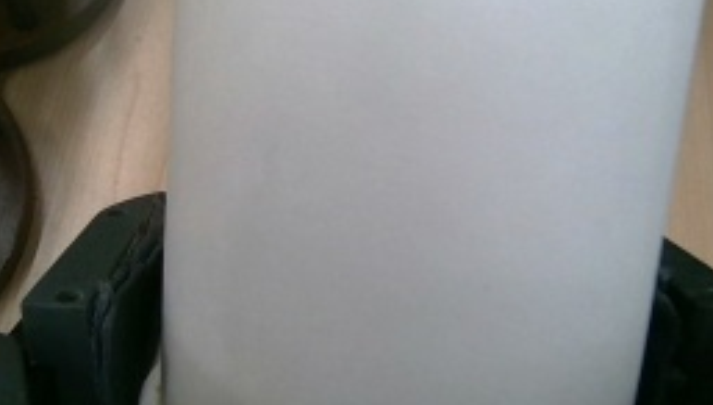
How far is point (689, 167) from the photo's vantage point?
0.27 meters

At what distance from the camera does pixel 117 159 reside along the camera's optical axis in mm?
192

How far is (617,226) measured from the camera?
0.209 ft

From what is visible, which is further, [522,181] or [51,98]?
[51,98]

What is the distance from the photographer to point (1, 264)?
16.1cm

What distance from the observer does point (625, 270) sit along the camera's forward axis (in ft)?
0.21

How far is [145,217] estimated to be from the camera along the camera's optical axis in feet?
0.29

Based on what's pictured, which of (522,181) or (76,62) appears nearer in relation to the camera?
(522,181)

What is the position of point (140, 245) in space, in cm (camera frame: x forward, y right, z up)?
(8.2, -3.0, -0.6)

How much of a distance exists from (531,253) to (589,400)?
19 mm

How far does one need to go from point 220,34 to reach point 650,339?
0.209 ft

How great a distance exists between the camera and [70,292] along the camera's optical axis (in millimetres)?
69

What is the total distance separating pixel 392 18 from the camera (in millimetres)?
55

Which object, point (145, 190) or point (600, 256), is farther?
point (145, 190)

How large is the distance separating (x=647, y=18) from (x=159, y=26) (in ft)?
0.61

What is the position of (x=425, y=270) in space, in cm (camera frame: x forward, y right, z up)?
(5.8, 0.6, -0.7)

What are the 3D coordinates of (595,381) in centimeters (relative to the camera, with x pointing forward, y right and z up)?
(6.6, 2.5, -1.9)

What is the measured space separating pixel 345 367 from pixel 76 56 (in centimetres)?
18.1

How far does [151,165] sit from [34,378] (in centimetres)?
13.5

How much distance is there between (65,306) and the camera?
0.07 m

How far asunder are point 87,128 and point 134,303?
0.443ft
